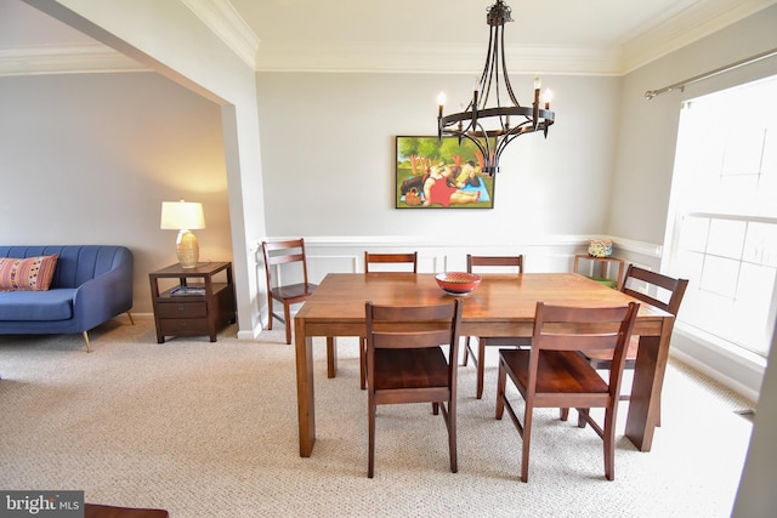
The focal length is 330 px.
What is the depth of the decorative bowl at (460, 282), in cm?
194.0
